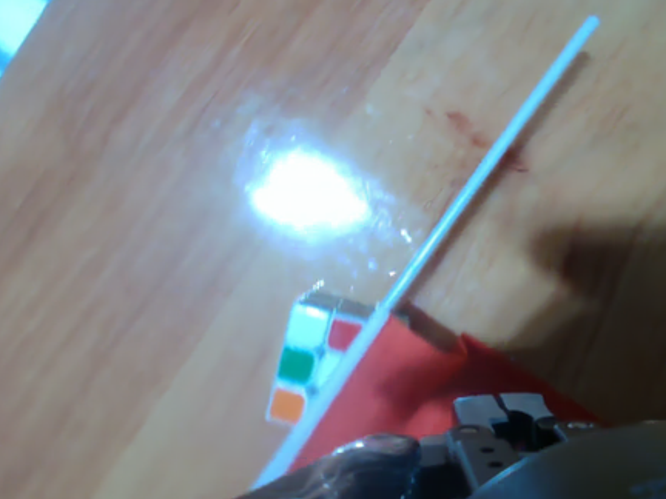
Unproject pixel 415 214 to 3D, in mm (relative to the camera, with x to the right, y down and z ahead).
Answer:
(43, -18, 364)

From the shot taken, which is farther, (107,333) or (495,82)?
(107,333)

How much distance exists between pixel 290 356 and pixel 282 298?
2.44 inches

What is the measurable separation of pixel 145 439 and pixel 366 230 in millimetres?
164

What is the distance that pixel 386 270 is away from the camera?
0.37m

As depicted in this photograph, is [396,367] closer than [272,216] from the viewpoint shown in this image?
Yes

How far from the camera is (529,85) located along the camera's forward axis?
35.6 cm

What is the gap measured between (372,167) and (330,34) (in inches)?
2.83

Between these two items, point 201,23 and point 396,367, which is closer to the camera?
point 396,367

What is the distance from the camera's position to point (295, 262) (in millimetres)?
371

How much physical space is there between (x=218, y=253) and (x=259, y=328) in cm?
4.6

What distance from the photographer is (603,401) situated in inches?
14.02

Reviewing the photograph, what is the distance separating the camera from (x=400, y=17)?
36.2cm

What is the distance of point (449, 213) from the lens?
35.7cm

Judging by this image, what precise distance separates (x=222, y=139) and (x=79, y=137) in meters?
0.08

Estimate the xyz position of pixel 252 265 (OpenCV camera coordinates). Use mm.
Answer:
(-43, 9, 374)

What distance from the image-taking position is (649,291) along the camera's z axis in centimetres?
35.2

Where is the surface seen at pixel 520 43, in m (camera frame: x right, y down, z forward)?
(0.096, -0.106, 0.355)

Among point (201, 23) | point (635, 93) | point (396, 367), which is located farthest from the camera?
point (201, 23)

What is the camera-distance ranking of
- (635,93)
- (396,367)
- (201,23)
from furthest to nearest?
(201,23) → (635,93) → (396,367)

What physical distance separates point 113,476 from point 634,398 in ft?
0.92

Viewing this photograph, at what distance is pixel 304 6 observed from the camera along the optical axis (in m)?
0.37

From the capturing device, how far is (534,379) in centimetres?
35.9
